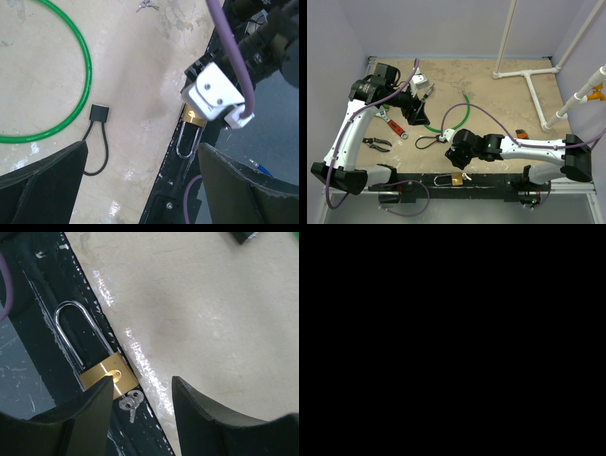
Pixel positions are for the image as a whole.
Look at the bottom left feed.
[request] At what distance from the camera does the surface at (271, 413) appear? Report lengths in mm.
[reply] approx. 228 mm
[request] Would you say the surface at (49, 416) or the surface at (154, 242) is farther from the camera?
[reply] the surface at (154, 242)
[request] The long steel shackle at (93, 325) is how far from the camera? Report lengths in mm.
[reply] approx. 233 mm
